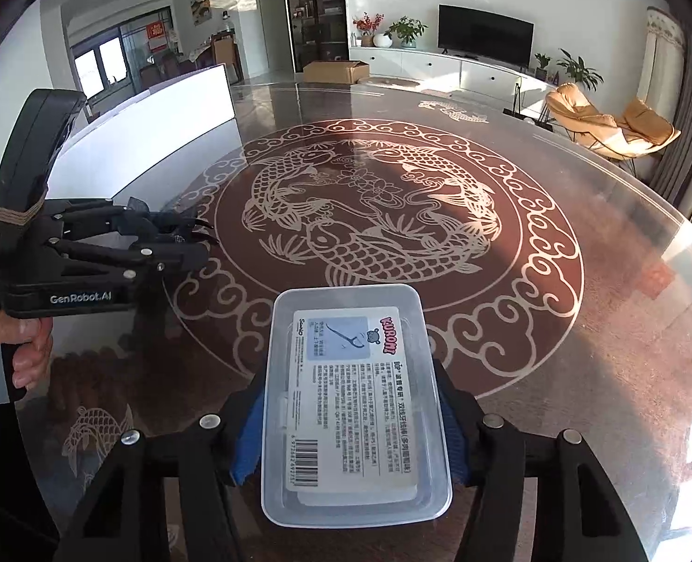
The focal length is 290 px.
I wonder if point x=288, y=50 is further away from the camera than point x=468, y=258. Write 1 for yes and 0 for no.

1

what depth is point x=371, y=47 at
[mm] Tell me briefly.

Point x=371, y=47 appears at a camera distance of 2214 millimeters.

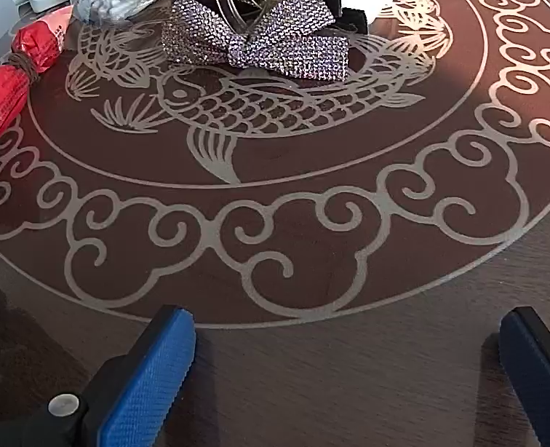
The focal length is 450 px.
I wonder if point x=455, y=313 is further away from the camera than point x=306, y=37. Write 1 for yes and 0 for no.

0

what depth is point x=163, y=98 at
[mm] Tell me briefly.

Point x=163, y=98 appears at a camera distance of 187 millimeters.

